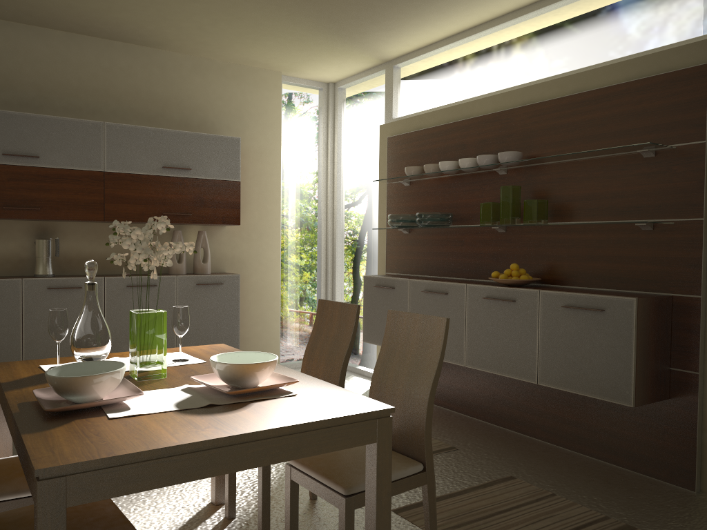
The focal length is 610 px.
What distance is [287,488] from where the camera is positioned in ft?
7.78

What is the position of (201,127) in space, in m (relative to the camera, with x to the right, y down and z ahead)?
(-1.39, -1.27, 5.62)

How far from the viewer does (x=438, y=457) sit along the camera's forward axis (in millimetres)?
3735

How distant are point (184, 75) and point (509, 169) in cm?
307

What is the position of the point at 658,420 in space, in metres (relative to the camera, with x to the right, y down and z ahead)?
(1.70, 0.87, 3.41)

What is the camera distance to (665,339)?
331 cm

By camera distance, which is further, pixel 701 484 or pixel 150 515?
pixel 701 484

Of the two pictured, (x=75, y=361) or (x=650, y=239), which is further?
(x=650, y=239)

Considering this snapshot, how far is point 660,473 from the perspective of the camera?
3.40m

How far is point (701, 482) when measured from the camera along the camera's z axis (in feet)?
10.7

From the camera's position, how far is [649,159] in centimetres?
344

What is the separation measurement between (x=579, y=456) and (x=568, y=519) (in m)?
0.97

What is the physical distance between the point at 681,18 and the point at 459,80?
70.2 inches

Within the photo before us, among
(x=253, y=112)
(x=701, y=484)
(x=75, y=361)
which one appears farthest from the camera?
(x=253, y=112)

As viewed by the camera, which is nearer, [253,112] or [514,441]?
[514,441]

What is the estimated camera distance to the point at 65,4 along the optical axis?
4.39 m

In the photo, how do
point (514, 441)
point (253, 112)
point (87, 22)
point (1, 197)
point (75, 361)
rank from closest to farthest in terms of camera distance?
point (75, 361), point (514, 441), point (1, 197), point (87, 22), point (253, 112)

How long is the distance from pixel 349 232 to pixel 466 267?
6.23 feet

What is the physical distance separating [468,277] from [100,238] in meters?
3.07

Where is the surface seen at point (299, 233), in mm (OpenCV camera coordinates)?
(-562, -326, 6354)

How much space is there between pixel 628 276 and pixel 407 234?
6.75 feet

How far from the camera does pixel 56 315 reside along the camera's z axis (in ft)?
7.76

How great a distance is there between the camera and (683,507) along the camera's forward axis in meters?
3.06
